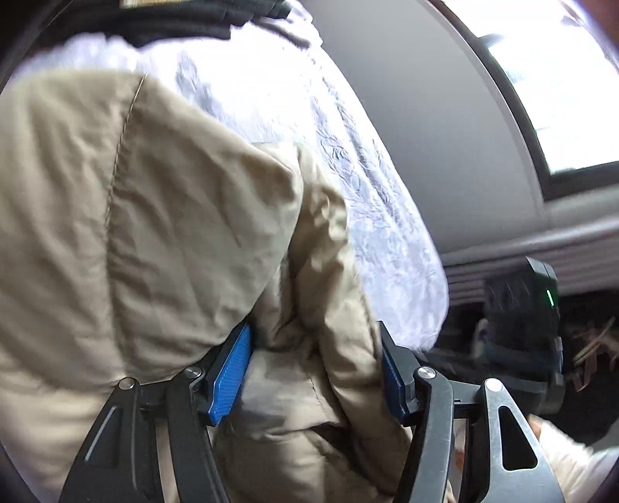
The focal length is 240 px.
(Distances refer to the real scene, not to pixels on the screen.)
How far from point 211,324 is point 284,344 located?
3.6cm

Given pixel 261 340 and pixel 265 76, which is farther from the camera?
pixel 265 76

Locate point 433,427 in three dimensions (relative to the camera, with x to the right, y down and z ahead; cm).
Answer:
(3.3, 4.4, 4.7)

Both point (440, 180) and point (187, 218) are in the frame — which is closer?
point (187, 218)

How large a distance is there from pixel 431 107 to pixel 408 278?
0.564m

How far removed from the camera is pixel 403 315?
0.321 m

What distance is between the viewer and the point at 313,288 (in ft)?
0.340

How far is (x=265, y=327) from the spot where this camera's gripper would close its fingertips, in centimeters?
3.2

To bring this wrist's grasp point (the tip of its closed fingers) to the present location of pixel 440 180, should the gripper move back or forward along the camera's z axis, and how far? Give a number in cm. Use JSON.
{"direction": "forward", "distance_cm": 49.4}

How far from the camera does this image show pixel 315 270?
0.337 feet

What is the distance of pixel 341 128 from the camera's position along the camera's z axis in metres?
0.338

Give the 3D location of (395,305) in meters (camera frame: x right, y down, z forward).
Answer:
(0.117, 0.055, 0.311)

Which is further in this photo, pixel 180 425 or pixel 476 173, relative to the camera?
pixel 476 173

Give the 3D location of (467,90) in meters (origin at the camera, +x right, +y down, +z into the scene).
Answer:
(0.454, -0.507, 0.434)

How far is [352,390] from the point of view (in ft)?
0.280

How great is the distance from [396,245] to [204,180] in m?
0.299

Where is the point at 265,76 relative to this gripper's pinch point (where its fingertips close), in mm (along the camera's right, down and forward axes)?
(-65, -310, 130)

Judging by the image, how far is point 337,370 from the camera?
3.50 inches

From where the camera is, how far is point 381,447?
75 mm

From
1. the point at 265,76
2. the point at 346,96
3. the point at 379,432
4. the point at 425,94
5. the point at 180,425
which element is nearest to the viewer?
the point at 180,425

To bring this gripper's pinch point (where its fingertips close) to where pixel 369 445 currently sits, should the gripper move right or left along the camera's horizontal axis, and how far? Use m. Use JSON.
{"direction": "right", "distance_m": 0.025}

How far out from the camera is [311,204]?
0.343 feet

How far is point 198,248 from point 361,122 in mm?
414

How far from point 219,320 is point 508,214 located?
78.8 centimetres

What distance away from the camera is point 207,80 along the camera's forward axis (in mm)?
195

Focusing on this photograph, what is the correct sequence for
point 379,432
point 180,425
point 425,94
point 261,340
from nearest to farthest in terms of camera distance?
point 180,425 → point 379,432 → point 261,340 → point 425,94

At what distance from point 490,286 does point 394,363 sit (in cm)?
70.0
